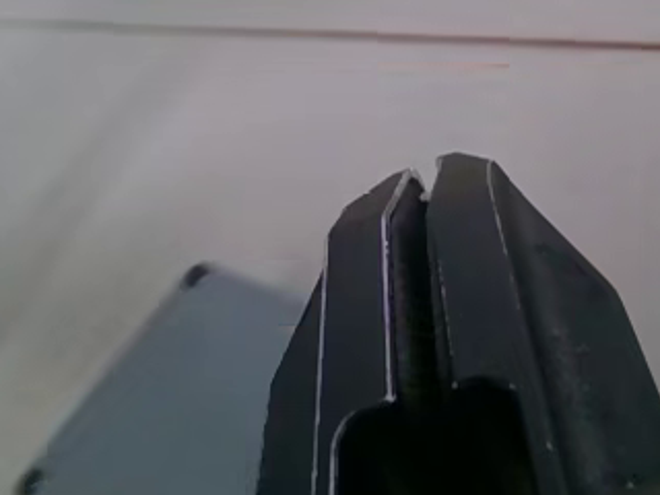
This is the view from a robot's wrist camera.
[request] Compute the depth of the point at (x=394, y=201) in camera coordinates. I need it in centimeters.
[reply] Depth: 8.5 centimeters.
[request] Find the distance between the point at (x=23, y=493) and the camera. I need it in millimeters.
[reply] Its depth is about 217 millimeters.
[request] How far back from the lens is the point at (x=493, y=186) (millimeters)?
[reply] Its depth is about 81 millimeters.
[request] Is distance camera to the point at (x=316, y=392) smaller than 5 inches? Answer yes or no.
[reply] yes
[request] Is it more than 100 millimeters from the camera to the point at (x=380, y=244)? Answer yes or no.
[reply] no
